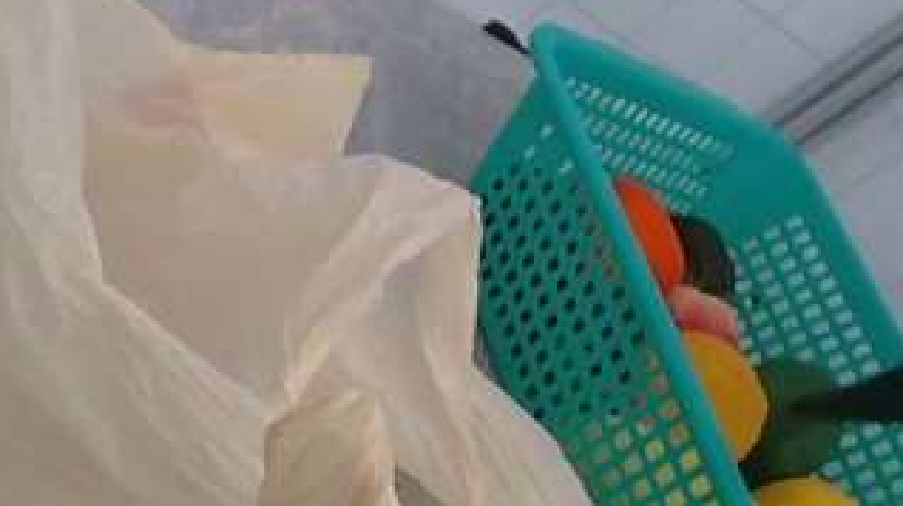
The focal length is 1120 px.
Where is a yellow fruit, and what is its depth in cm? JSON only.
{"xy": [736, 393], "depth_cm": 51.9}
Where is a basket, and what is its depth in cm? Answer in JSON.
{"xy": [577, 331], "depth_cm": 47.3}
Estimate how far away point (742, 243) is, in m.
0.662
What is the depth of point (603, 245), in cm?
45.1
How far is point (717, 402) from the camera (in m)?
0.514
